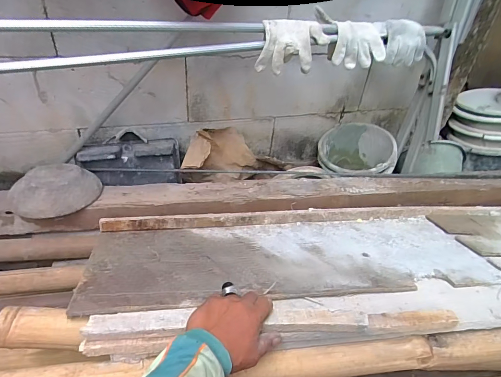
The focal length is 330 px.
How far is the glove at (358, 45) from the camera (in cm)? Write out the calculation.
Edges: (332, 54), (385, 54)
Real size ≈ 13.3 cm
Size in pixels = 385 - 332 = 53 px
Depth = focal length × real size / size in pixels = 330 × 13.3 / 53 = 82.8 cm
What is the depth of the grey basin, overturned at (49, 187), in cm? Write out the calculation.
Edges: (7, 198), (103, 186)
Real size ≈ 23.8 cm
Size in pixels = √((103 - 7)² + (198 - 186)²) = 97 px
Depth = focal length × real size / size in pixels = 330 × 23.8 / 97 = 81.0 cm
